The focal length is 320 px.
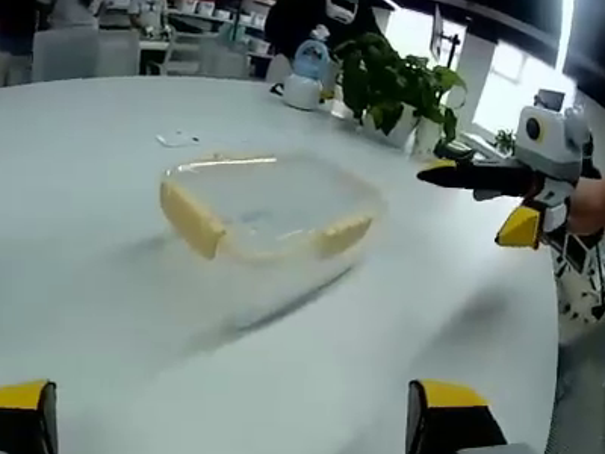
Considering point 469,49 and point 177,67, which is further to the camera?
point 469,49

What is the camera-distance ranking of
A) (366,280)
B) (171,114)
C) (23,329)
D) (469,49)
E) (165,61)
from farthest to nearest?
1. (469,49)
2. (165,61)
3. (171,114)
4. (366,280)
5. (23,329)

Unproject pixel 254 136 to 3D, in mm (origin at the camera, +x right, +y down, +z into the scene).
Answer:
(-82, -161, 555)

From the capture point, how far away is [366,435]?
0.163 metres

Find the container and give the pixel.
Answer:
(271, 206)

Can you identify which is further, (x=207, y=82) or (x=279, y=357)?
(x=207, y=82)

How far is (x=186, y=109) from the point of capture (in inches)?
23.87

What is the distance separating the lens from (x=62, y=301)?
0.164 metres

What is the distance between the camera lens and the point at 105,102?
54.2 centimetres

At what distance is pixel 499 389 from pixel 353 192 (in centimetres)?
23.1

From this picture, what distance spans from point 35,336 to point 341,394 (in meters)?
0.196

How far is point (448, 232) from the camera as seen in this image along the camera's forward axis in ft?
1.530

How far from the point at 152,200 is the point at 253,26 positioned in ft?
17.035

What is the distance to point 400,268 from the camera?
0.332 meters

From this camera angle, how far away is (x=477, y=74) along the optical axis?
4853 mm

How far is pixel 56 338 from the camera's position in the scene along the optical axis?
14.2 centimetres

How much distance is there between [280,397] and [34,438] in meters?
0.141

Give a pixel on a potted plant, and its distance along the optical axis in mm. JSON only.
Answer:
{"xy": [394, 87], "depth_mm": 726}

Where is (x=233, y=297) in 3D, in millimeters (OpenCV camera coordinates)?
(-49, 51, 224)
